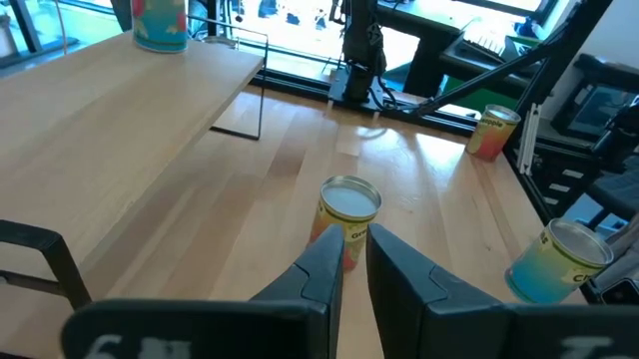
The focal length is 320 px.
The distance between the lens and the spot at pixel column 16, row 159 is 230 millimetres.
Checking the spot at pixel column 516, row 143 against the spot at pixel column 323, row 245, the farther from the camera turns out to be the spot at pixel column 516, row 143.
The camera's distance to the spot at pixel column 430, row 21 comes out to 990 millimetres.
The real-world distance between the spot at pixel column 182, row 153 and the spot at pixel column 16, row 159 is approximately 111 millimetres.
